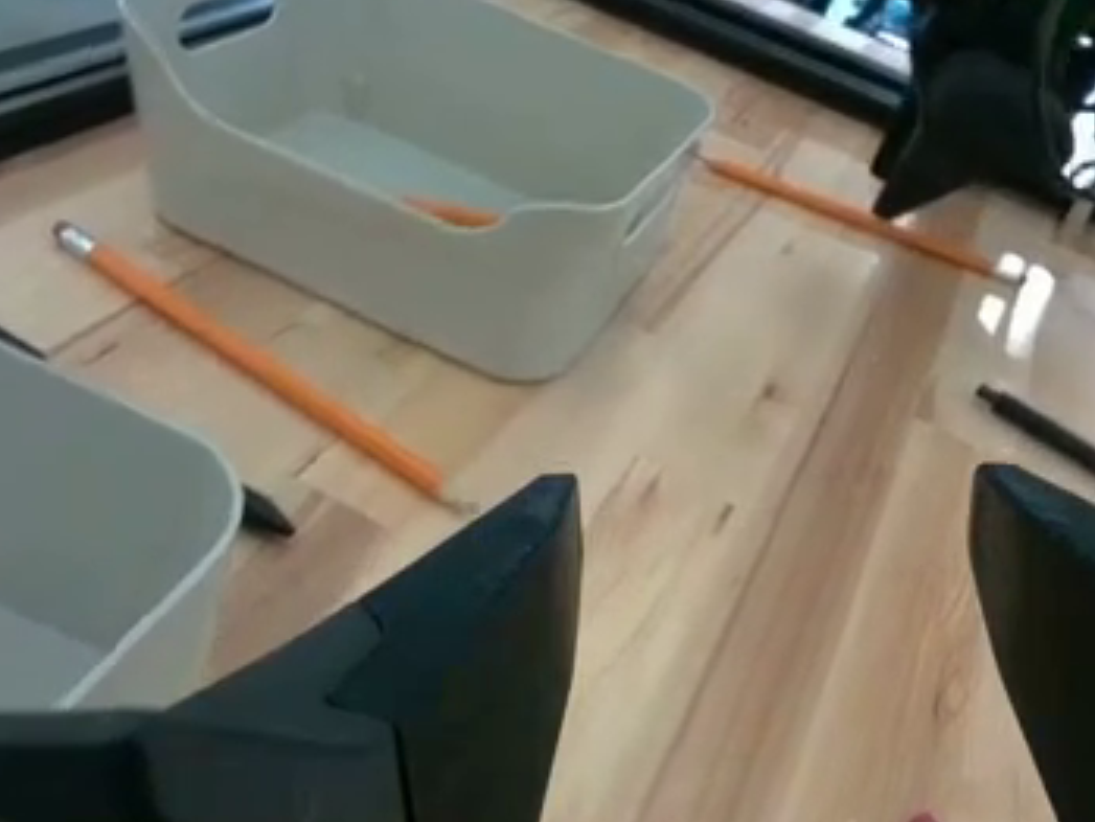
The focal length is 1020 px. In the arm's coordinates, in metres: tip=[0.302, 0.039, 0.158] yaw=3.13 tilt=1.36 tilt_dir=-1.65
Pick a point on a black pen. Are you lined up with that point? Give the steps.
Black pen: pixel (1033, 425)
Going straight down, the gripper lands: below the image
Offset right in the image ≈ 0.191 m
Offset up in the image ≈ 0.266 m
Image right, in the arm's axes = (cos(yaw), sin(yaw)) = (cos(3.13), sin(3.13)) = (-1.000, 0.012)
Image up, in the arm's axes = (-sin(yaw), cos(yaw)) = (-0.012, -1.000)
Move = offset right × image right + offset up × image up = 0.191 × (-1.000, 0.012) + 0.266 × (-0.012, -1.000) = (-0.194, -0.264) m
Goal = tip + move = (0.302, 0.039) + (-0.194, -0.264) = (0.108, -0.225) m
Distance to move = √((-0.194)² + (-0.264)²) = 0.328 m
Lined up (within 0.02 m)? 0.328 ≥ 0.02, so no
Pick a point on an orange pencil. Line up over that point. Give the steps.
Orange pencil: pixel (114, 265)
Going straight down, the gripper lands: below the image
Offset right in the image ≈ -0.171 m
Offset up in the image ≈ 0.227 m
Image right, in the arm's axes = (cos(yaw), sin(yaw)) = (cos(3.13), sin(3.13)) = (-1.000, 0.012)
Image up, in the arm's axes = (-sin(yaw), cos(yaw)) = (-0.012, -1.000)
Move = offset right × image right + offset up × image up = -0.171 × (-1.000, 0.012) + 0.227 × (-0.012, -1.000) = (0.168, -0.229) m
Goal = tip + move = (0.302, 0.039) + (0.168, -0.229) = (0.470, -0.190) m
Distance to move = √(0.168² + (-0.229)²) = 0.284 m
Lined up before the move (within 0.02 m)? 0.284 ≥ 0.02, so no
